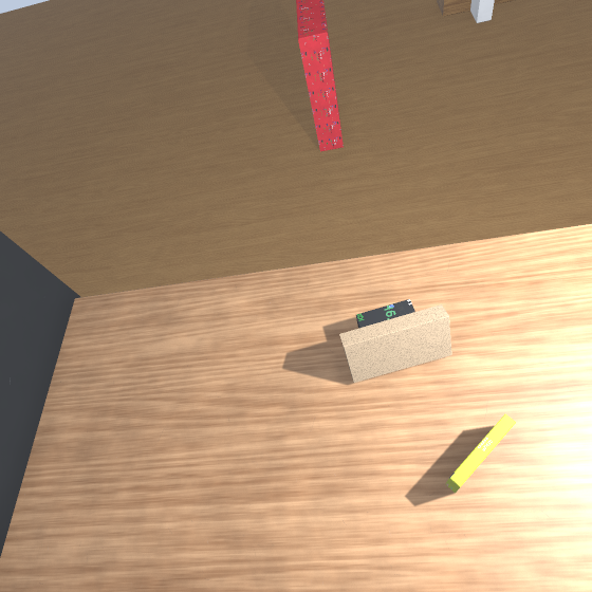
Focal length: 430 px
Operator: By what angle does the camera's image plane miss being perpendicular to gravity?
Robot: 33°.
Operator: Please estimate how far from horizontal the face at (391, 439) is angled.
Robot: 0°.
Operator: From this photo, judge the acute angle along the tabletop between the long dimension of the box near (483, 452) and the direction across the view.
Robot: 42°.
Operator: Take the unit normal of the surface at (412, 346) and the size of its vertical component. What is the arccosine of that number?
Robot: 70°.
